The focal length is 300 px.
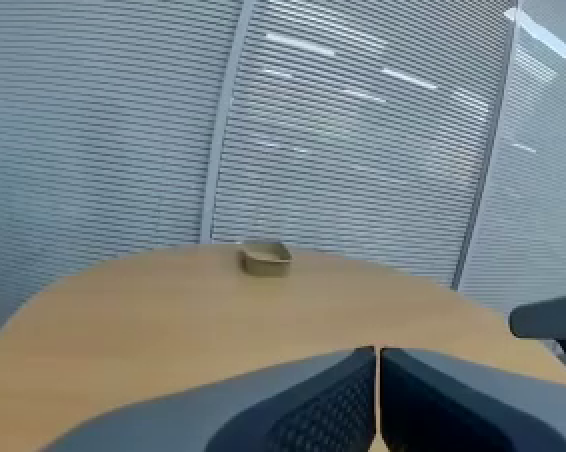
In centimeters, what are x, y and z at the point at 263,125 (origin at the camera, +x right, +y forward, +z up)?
(-8.0, 105.9, 35.4)

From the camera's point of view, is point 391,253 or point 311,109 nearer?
point 311,109

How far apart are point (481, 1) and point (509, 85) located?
430mm

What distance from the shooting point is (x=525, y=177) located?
1197 mm

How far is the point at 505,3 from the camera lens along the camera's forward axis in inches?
38.05

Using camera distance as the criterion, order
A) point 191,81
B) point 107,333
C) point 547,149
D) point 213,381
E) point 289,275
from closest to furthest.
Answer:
point 213,381 → point 107,333 → point 289,275 → point 191,81 → point 547,149

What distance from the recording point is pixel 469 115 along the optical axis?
3.615 ft

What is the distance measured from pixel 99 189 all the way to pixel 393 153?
1.105m

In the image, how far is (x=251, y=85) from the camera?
1.019 meters

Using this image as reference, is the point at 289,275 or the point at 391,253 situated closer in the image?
the point at 289,275

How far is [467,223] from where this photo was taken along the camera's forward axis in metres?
1.231

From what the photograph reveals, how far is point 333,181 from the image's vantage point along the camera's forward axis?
1130 mm

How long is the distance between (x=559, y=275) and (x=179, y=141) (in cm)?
220.2

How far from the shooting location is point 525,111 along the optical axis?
3.643 ft

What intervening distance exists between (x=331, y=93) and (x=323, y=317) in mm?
809

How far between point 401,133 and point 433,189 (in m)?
0.290

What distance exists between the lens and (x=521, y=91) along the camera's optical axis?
1.085 m

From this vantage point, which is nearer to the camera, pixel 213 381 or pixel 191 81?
pixel 213 381

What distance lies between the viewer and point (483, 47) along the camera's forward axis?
1024 mm

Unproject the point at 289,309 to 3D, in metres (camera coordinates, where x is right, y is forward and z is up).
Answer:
(0.009, 0.644, -0.176)

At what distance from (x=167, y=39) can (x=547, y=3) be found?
186.8cm

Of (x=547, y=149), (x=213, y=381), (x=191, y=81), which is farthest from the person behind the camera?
(x=547, y=149)

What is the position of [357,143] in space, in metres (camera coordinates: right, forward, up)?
(0.272, 1.101, 0.320)
